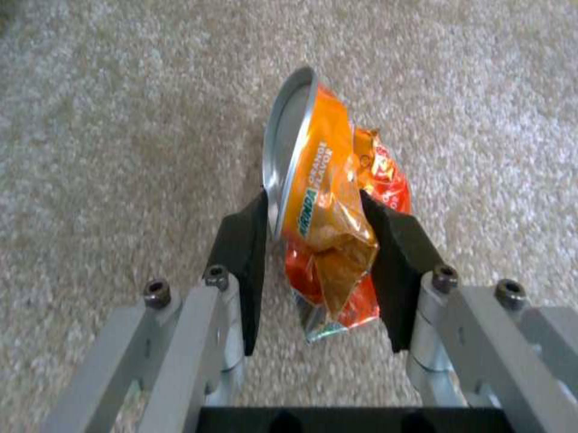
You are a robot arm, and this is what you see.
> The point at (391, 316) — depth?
From the viewpoint of this photo, the point at (391, 316) is 102 millimeters away.
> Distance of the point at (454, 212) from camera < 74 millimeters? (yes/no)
no
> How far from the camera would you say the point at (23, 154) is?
The z-distance from the camera to the point at (23, 154) is 143 millimeters.
